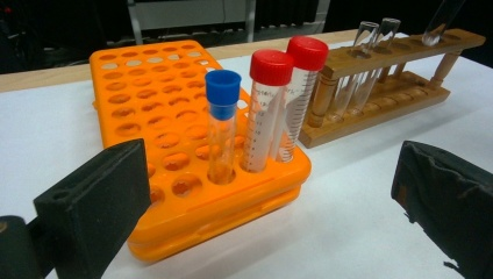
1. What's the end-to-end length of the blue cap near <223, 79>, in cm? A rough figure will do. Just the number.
2
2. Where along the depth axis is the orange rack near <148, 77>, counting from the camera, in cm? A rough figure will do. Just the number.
25
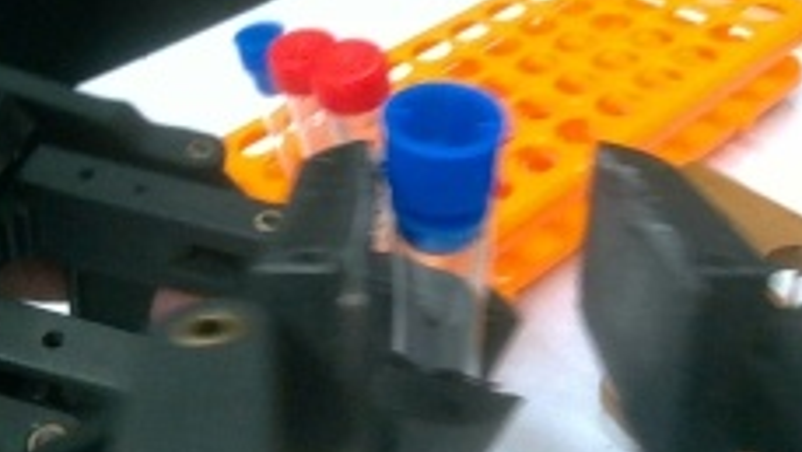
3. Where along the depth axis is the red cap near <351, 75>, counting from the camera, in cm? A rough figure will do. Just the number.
19
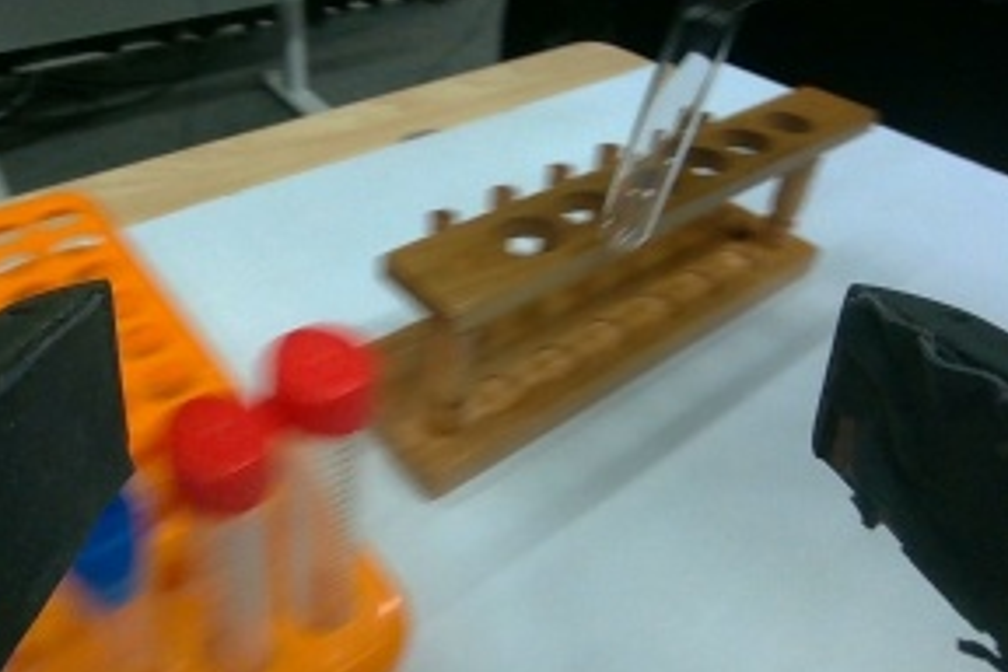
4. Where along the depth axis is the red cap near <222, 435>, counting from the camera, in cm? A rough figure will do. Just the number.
13
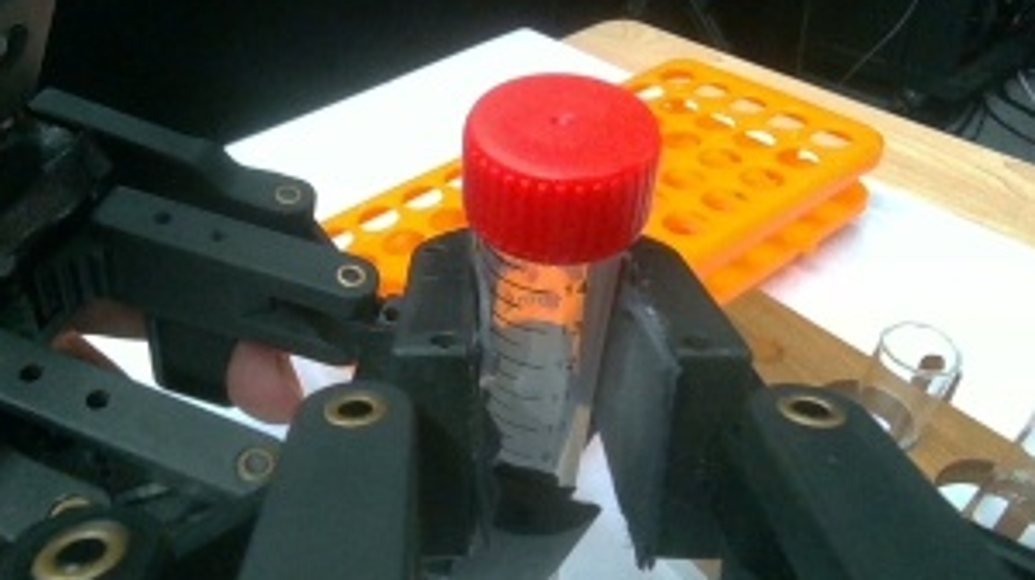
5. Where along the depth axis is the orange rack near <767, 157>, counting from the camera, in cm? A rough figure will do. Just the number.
32
